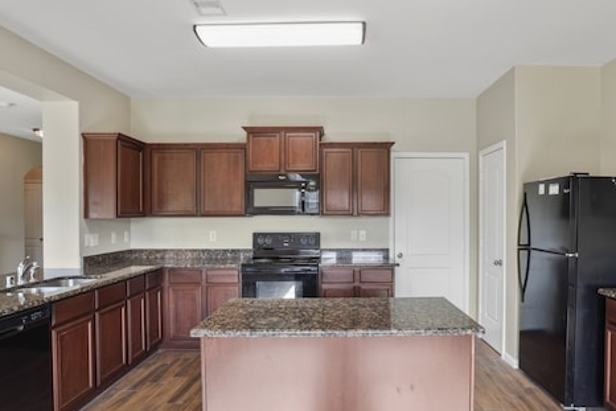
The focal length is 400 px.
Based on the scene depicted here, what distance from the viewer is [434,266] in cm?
445

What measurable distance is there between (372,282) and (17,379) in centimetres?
278

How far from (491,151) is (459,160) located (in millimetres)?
513

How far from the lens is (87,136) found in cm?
399

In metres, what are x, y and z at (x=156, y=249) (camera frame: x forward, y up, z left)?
(4.79, -0.51, 1.71)

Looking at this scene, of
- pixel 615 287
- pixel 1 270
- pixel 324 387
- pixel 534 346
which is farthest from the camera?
pixel 1 270

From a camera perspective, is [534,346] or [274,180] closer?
[534,346]

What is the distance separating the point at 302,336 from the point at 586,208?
7.16 feet

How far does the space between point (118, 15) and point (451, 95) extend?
3.27 m

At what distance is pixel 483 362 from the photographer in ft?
11.7

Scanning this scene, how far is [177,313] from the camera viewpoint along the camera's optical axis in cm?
421

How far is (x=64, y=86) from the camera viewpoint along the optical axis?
3.75 meters

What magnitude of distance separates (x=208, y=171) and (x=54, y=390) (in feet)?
7.92

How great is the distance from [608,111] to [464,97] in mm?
1497

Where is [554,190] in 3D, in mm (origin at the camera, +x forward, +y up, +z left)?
(2815, 111, -1864)

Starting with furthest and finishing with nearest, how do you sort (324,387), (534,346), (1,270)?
(1,270) > (534,346) > (324,387)

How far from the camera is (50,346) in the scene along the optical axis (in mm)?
2695

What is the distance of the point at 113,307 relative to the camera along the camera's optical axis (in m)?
3.40

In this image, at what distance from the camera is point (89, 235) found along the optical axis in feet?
13.3

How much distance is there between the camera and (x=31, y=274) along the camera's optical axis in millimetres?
3237

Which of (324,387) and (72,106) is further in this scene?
(72,106)

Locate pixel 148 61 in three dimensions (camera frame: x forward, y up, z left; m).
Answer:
(3.69, 1.24, 1.36)

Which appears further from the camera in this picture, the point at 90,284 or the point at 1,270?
the point at 1,270
